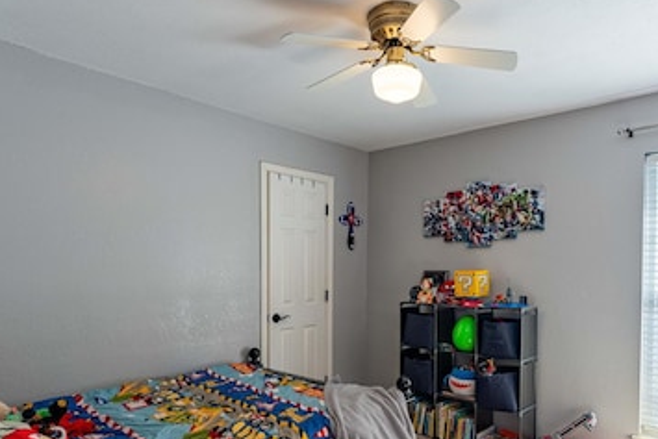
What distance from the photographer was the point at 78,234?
2895mm

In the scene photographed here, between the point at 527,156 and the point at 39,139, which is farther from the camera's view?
the point at 527,156

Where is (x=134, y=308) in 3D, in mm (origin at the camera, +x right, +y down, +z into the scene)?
(-1173, 565, 3079)

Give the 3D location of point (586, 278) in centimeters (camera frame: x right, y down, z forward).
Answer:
(180, 41, 316)

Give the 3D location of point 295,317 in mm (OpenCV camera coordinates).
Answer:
(-257, 820, 3951)

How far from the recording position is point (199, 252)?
3.42m

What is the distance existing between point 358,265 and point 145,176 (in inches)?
81.0

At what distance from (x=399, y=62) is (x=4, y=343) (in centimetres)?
236

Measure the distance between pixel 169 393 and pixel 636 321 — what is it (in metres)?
2.91

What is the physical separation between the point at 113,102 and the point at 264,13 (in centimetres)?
128

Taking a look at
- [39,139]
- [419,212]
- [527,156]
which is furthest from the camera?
[419,212]

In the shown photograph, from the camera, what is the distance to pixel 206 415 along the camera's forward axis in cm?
232

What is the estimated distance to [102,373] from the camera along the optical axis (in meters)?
2.92

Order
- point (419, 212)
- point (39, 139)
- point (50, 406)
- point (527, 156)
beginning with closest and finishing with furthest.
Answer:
point (50, 406) → point (39, 139) → point (527, 156) → point (419, 212)

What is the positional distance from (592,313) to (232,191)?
8.77ft

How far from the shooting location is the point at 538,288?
11.2 feet

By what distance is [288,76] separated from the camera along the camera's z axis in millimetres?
3000

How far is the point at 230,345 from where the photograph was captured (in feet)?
11.6

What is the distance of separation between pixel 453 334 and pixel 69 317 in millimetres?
2578

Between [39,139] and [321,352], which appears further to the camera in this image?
[321,352]

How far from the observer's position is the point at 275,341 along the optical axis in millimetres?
3779

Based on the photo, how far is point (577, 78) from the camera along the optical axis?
111 inches

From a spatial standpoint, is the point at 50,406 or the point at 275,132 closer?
the point at 50,406
